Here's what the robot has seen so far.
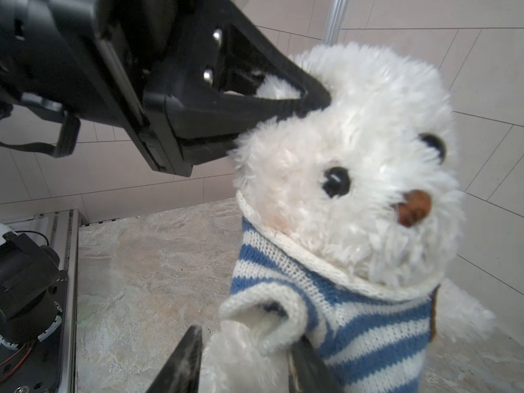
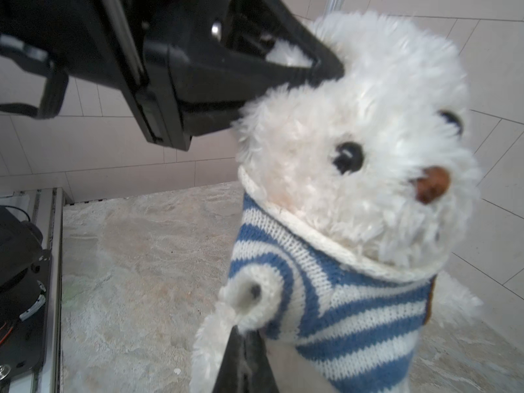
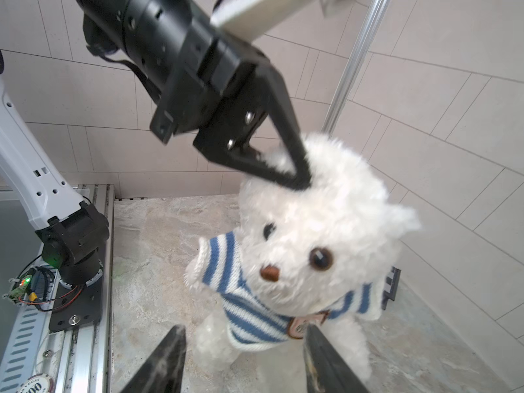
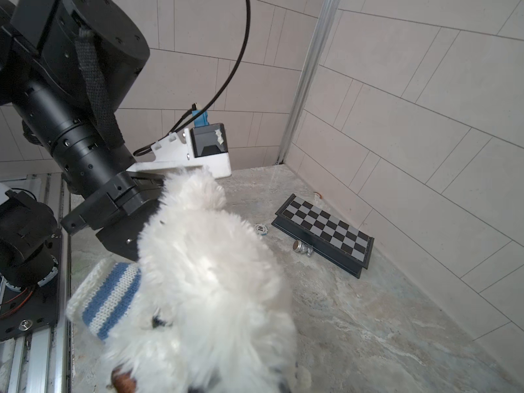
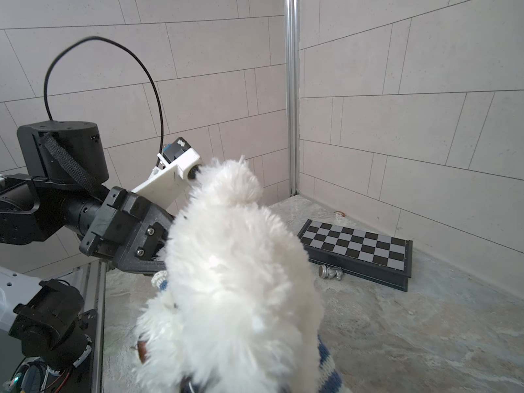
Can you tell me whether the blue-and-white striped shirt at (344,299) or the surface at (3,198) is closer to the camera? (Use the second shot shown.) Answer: the blue-and-white striped shirt at (344,299)
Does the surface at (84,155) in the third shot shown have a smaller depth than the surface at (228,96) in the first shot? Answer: no
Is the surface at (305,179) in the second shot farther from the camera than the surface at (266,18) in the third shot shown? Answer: no
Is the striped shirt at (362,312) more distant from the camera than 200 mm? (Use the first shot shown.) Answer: no
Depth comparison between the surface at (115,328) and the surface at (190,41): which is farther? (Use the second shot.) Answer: the surface at (115,328)
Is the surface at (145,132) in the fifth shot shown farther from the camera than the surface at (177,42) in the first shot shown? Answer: yes
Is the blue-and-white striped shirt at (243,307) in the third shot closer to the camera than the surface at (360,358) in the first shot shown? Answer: no
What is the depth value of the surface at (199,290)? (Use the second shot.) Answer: ~385 mm
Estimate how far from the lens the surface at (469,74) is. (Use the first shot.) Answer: ~501 mm
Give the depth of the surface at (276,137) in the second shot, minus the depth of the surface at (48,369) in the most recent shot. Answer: -235 mm
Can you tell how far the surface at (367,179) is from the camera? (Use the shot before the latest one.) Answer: ~687 mm
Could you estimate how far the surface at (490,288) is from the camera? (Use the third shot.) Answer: ~526 mm
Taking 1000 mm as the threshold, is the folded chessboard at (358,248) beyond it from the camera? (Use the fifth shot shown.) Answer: no
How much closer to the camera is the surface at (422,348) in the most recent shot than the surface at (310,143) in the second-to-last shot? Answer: 463 mm
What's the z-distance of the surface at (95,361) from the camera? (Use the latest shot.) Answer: ~365 mm
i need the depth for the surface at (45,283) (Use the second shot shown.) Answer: ~312 mm
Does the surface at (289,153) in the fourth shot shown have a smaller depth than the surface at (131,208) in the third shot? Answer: no
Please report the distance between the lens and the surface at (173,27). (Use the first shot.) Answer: ~97 mm
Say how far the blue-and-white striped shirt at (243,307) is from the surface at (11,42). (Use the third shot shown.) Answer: ~648 mm
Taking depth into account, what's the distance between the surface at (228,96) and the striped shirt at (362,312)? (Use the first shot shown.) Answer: ~104 mm
